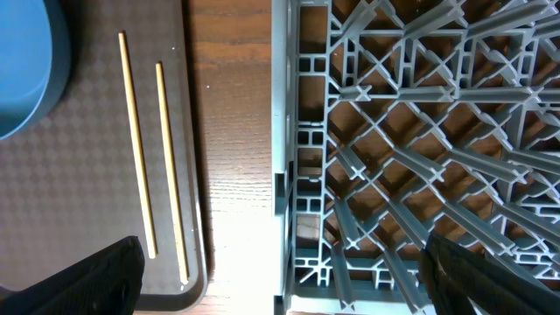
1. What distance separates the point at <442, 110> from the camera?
10.2in
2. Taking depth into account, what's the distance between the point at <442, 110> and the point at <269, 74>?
6.4in
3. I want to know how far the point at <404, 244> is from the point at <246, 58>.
9.6in
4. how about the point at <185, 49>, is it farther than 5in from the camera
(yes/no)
yes
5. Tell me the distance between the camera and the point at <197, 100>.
11.2in
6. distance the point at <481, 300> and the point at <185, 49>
11.2in
